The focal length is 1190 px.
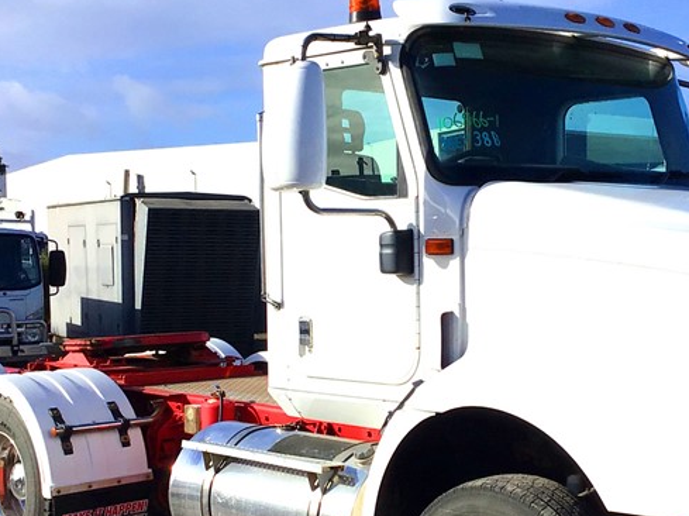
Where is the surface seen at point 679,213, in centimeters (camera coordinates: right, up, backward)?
(123, 17, -431)

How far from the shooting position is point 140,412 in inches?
282

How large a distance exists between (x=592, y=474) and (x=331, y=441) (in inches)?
68.8

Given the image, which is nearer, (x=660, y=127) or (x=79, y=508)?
(x=660, y=127)

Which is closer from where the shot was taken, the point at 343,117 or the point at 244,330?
the point at 343,117

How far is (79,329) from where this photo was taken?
2009 centimetres

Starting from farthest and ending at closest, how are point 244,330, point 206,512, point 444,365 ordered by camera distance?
point 244,330
point 206,512
point 444,365

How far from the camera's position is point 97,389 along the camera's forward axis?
6.85m

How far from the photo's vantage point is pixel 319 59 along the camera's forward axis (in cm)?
532

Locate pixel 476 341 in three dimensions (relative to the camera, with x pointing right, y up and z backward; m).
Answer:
(0.52, -0.33, -4.63)

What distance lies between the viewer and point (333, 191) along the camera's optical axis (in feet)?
17.2

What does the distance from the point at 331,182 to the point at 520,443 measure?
143cm

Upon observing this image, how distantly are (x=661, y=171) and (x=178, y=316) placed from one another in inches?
387

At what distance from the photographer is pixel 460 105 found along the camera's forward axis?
4.93 meters

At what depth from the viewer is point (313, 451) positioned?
5.31m

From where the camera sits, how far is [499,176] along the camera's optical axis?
4.85m

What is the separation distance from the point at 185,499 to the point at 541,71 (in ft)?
8.76

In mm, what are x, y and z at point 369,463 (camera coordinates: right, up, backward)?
(104, -850, -4900)

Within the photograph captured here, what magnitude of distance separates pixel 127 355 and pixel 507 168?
434 cm

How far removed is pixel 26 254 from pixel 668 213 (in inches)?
583

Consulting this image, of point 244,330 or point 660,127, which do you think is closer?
point 660,127

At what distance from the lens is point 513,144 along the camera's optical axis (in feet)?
16.2

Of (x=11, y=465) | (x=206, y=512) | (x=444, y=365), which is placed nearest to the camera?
(x=444, y=365)
